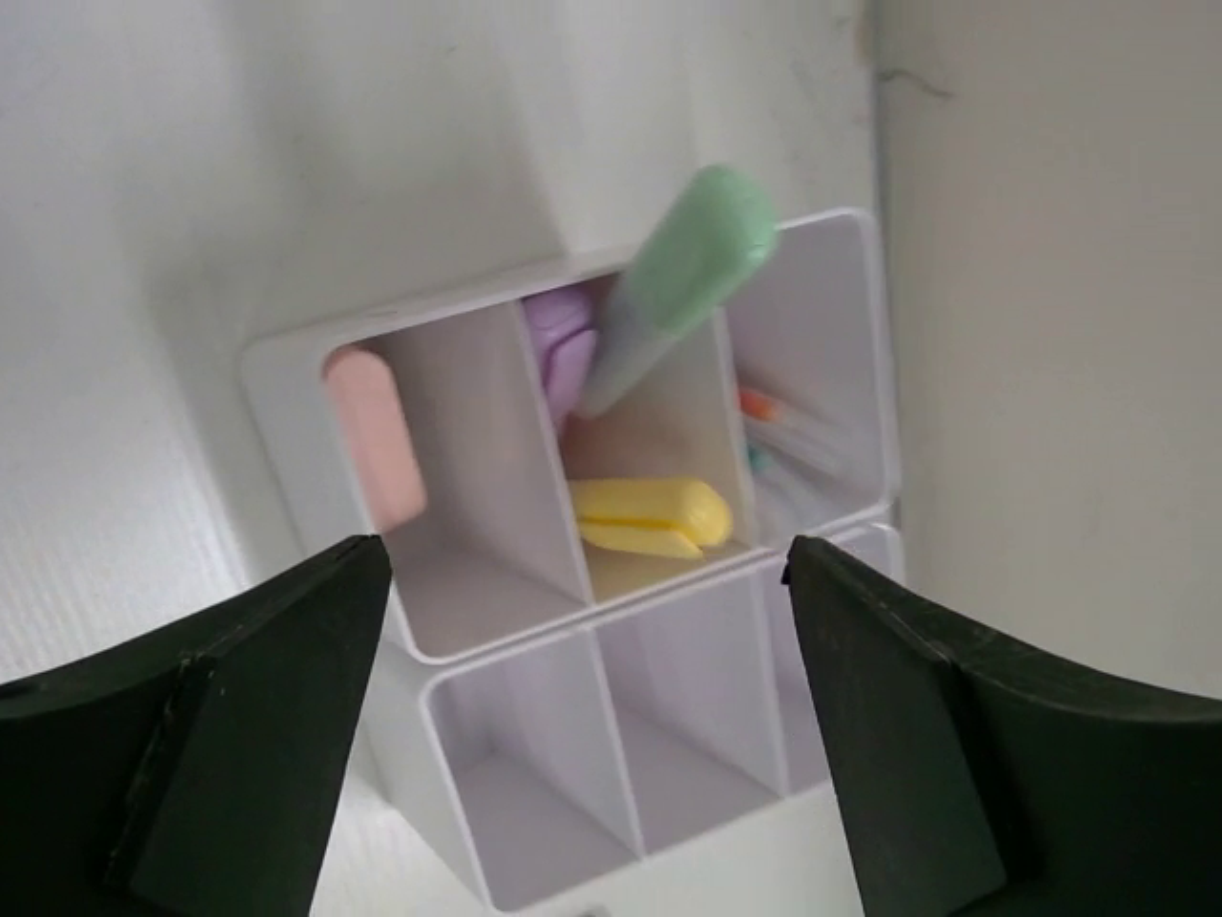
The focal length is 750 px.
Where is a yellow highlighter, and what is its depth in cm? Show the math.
Location: (669, 516)
Edges: (577, 518), (732, 518)
Span in pixels = 732 - 577 = 155 px
Physical span ~ 4.5 cm
Depth = focal length * physical span / span in pixels = 750 * 4.5 / 155 = 21.8 cm
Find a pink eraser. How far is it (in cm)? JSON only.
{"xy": [363, 390], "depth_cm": 21.3}
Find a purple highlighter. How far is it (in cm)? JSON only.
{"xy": [558, 314], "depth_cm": 19.8}
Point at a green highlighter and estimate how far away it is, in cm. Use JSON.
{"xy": [715, 237], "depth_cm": 15.4}
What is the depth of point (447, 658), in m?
0.208
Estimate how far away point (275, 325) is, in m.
0.237
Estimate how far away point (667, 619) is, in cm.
27.7
